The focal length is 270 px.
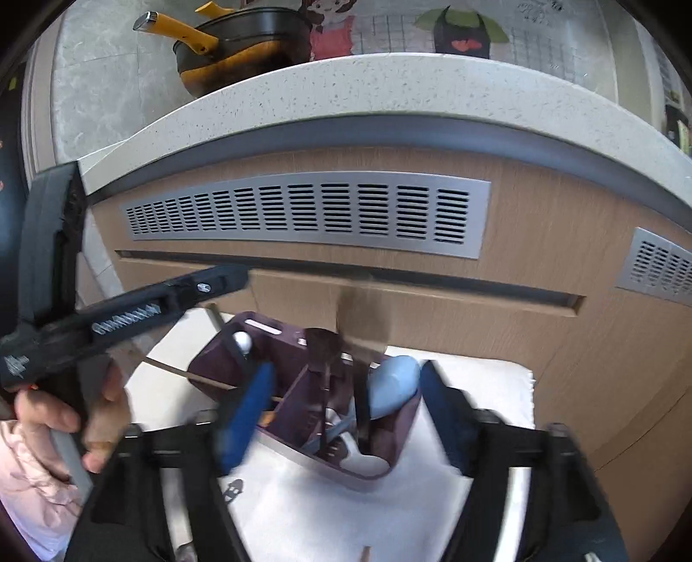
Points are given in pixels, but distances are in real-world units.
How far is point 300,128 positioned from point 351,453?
31.6cm

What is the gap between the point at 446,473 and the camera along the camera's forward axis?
0.198m

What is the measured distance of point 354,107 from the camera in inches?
6.85

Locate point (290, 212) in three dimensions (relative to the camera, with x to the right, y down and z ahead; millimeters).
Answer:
(-59, -87, 276)

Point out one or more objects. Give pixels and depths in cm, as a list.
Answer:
- dark wooden spoon [322,346]: 19.0 cm
- purple utensil holder [303,381]: 20.6 cm
- white cloth [329,510]: 18.3 cm
- white countertop [389,87]: 15.6 cm
- white spoon [242,342]: 23.5 cm
- light blue spoon [394,385]: 17.1 cm

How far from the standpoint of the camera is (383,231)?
25.7 cm

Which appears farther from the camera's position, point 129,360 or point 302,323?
point 129,360

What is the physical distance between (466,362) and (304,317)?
0.225 metres

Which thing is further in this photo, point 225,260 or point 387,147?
point 225,260

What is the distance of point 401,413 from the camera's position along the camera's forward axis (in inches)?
6.42

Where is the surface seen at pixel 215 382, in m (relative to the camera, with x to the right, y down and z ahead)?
(-0.111, 0.077, 0.200)

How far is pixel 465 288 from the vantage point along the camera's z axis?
0.907ft

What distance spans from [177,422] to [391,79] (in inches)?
16.45

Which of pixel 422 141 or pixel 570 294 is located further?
pixel 570 294

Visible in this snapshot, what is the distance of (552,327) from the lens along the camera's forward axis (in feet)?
0.819

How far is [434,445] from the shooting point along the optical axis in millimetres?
226

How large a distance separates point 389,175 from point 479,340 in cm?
22.2

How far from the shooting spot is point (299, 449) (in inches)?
5.94
